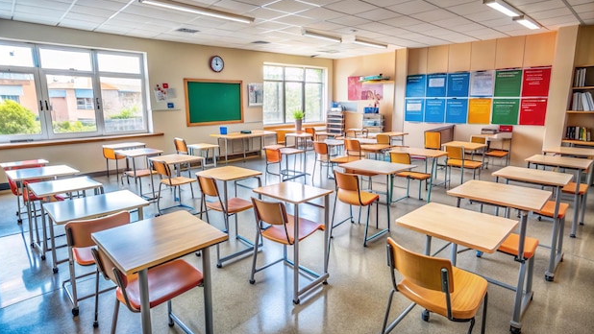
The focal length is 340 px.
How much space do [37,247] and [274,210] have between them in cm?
267

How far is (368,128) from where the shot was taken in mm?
9264

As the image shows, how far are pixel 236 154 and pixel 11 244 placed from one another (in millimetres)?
5331

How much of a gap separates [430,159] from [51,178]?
7518mm

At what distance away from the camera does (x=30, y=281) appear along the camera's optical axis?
8.98 feet

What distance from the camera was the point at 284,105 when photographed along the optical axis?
32.9 feet

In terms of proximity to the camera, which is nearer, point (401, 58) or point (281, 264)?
point (281, 264)

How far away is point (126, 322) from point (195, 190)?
3.45 meters

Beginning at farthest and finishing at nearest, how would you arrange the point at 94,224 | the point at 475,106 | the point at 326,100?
the point at 326,100
the point at 475,106
the point at 94,224

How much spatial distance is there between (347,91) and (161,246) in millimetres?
9481

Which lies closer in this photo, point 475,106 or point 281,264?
point 281,264

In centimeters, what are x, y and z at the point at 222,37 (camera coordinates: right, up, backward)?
(-153, 266, -693)

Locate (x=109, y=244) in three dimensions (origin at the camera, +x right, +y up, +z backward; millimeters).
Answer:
(-974, -401, -1745)

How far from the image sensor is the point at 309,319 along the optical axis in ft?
7.38

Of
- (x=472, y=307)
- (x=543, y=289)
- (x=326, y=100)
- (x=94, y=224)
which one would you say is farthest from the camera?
(x=326, y=100)

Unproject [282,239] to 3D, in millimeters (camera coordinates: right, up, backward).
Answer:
(-108, -528, -2453)

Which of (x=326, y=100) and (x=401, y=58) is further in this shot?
(x=326, y=100)

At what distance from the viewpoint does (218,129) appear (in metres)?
8.28

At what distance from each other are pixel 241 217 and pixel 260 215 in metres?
1.77

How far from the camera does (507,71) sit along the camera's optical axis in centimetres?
727

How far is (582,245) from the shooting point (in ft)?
11.2

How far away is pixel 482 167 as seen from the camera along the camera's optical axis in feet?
23.9

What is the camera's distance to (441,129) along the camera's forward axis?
793cm
